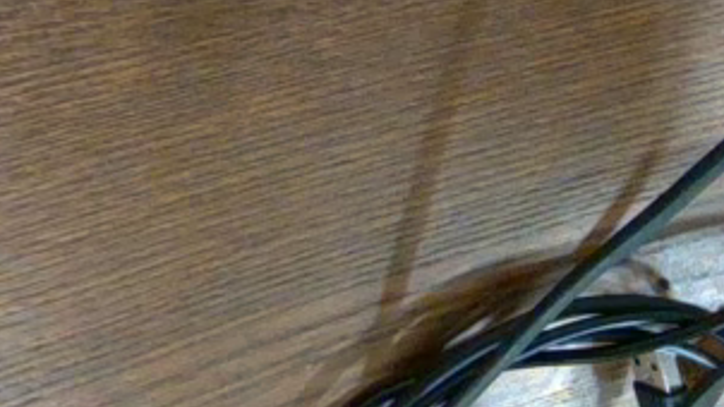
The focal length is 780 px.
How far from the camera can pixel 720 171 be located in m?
0.170

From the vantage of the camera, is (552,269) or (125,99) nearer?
(125,99)

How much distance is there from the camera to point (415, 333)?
170mm

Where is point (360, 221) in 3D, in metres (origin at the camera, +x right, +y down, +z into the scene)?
(0.000, 0.003, 0.156)

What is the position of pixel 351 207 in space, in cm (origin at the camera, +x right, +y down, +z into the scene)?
(-0.2, 0.1, 15.4)

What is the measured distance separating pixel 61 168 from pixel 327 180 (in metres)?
0.048

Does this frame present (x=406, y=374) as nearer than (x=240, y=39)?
No

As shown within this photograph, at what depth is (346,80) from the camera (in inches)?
5.63

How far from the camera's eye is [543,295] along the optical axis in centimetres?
17.6

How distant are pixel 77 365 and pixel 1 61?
0.059 meters

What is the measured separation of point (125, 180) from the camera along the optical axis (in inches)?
5.49

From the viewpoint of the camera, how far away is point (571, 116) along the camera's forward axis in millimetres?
159

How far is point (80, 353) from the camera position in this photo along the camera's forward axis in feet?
0.493

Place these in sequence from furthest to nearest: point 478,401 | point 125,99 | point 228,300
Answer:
point 478,401
point 228,300
point 125,99

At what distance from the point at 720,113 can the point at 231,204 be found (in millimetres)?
109

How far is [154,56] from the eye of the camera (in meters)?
0.132

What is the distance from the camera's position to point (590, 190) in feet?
0.552

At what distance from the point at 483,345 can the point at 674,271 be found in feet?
0.168

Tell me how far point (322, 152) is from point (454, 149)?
2.7cm

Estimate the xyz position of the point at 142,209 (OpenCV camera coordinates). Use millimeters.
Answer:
(-40, 1, 142)

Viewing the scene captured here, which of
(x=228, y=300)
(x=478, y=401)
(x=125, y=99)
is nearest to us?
(x=125, y=99)

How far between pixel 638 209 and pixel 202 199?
0.096 metres

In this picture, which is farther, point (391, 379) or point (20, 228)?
point (391, 379)
